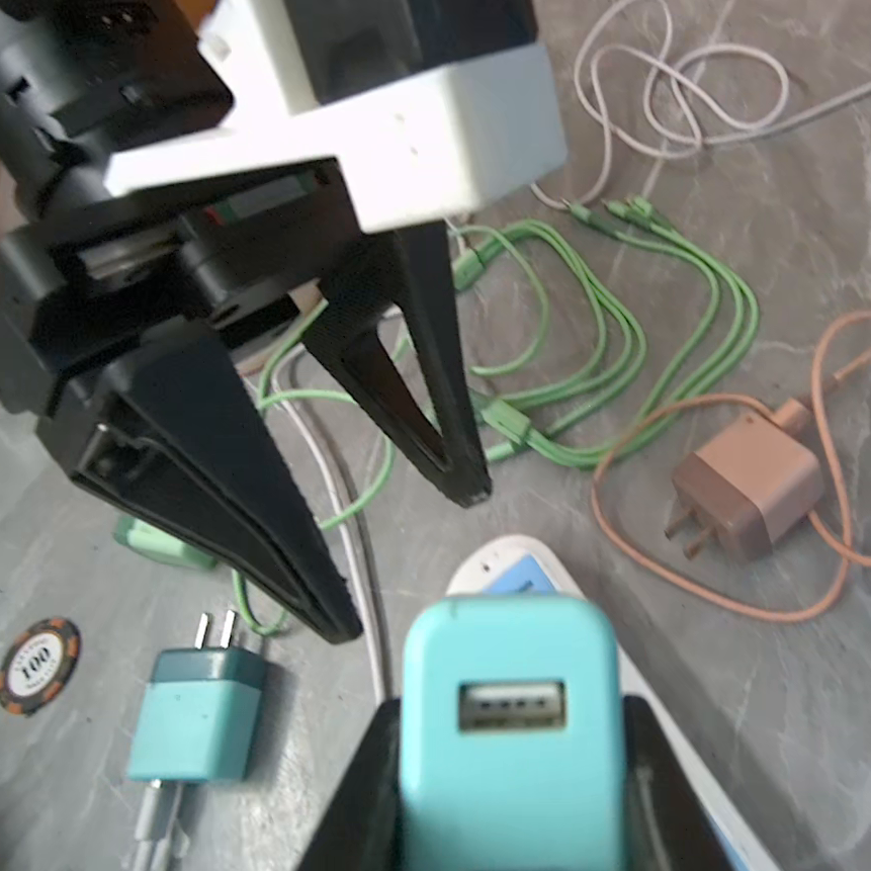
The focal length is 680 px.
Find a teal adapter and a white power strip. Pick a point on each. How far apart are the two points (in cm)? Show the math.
Teal adapter: pixel (205, 684), depth ≈ 27.6 cm
White power strip: pixel (515, 567), depth ≈ 27.3 cm
Difference across the image ≈ 13.4 cm
Depth difference = 27.6 − 27.3 = 0.3 cm
Total distance = √(difference across the image² + depth difference²) = √(13.4² + 0.3²) = 13.4 cm
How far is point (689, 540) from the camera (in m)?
0.295
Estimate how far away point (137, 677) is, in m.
0.313
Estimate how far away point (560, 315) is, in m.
0.377
